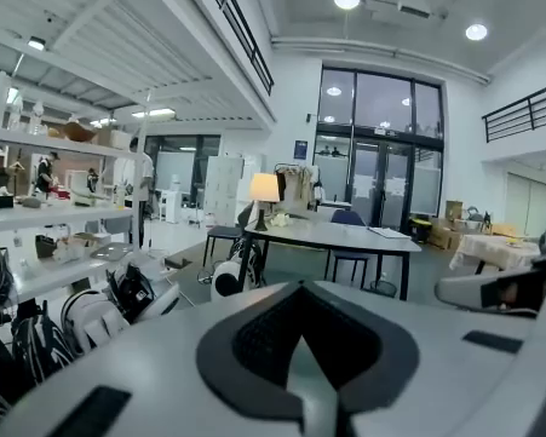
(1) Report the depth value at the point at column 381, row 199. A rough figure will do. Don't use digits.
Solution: Four hundred ten centimetres
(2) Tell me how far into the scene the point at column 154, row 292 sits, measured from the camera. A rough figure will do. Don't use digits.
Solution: One hundred fifty-three centimetres
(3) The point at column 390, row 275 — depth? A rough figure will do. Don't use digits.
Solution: Two hundred twelve centimetres
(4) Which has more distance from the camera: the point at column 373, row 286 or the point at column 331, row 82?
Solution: The point at column 331, row 82
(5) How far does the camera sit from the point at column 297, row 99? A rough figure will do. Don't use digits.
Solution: Three hundred ninety-eight centimetres
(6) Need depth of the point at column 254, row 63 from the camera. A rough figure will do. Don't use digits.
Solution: Two hundred eighty-eight centimetres
